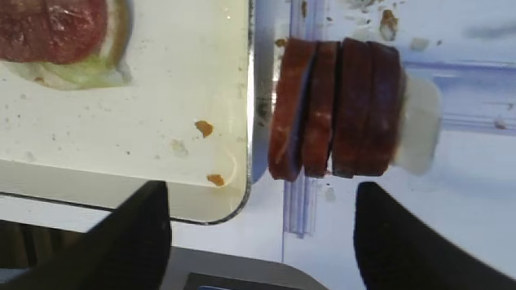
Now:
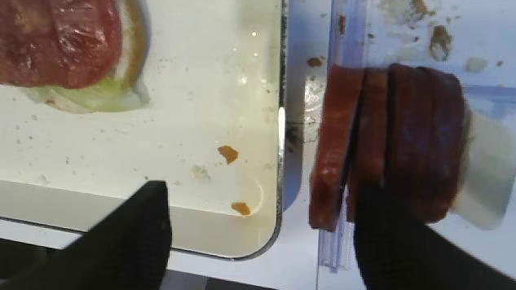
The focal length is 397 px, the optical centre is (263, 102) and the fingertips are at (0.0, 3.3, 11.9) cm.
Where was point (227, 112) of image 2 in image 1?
[202, 89]
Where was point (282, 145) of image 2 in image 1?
[251, 117]
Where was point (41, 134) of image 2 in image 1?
[29, 112]
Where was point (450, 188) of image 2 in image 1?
[389, 140]
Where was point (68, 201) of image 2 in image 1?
[54, 176]
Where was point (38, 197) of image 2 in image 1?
[25, 174]
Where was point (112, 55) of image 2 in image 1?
[98, 34]
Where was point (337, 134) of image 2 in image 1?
[291, 90]
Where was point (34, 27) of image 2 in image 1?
[27, 7]
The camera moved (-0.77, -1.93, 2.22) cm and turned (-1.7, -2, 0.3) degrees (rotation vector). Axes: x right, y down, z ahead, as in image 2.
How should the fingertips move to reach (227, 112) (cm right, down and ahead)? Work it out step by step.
In image 1: (202, 89)
Lens distortion: small
Corrected for the turn = (202, 89) rotated by (1.7, 2, -0.3) degrees = (216, 78)
Parallax in y = 78 - 112 = -34 px
Pixels from centre = 78 - 102 = -24 px
Depth = (focal length * move down - pixels from centre * move ahead) / parallax = (397 * (-1.93) - (-24) * 2.22) / (-34) = (-766.21 - (-53.28)) / (-34) = -712.93 / (-34) = 21.0 cm
Right of the camera = (x - centre x) * depth / focal length = (227 - 263) * 21.0 / 397 = -1.9 cm
Down from the camera = (y - centre y) * depth / focal length = (112 - 102) * 21.0 / 397 = 0.5 cm
From the fingertips = (right, down, depth) - fingertips = (-1.9, 0.5, 21.0) - (0.0, 3.3, 11.9) = (-1.9, -2.8, 9.1) cm
Between the fingers? no
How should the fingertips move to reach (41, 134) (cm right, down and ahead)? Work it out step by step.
In image 1: (29, 112)
Lens distortion: small
Corrected for the turn = (29, 112) rotated by (1.7, 2, -0.3) degrees = (47, 101)
Parallax in y = 101 - 134 = -33 px
Pixels from centre = 101 - 102 = -1 px
Depth = (focal length * move down - pixels from centre * move ahead) / parallax = (397 * (-1.93) - (-1) * 2.22) / (-33) = (-766.21 - (-2.22)) / (-33) = -763.99 / (-33) = 23.2 cm
Right of the camera ~ -12.8 cm
Down from the camera ~ 1.8 cm
From the fingertips = (right, down, depth) - fingertips = (-12.8, 1.8, 23.2) - (0.0, 3.3, 11.9) = (-12.8, -1.5, 11.3) cm
Between the fingers? no
